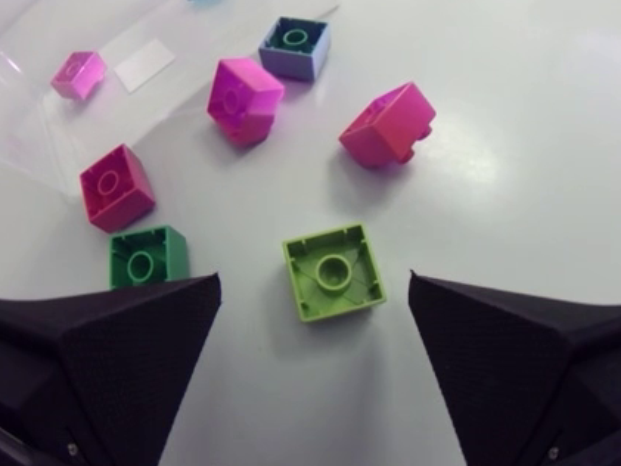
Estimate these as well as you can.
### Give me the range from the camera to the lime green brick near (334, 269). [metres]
0.126m

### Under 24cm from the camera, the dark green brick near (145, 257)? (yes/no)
Yes

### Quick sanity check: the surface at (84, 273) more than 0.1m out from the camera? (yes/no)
Yes

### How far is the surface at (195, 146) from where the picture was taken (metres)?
0.168m

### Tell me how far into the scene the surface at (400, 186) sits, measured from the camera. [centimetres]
15.2cm

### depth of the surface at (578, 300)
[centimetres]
12.6cm

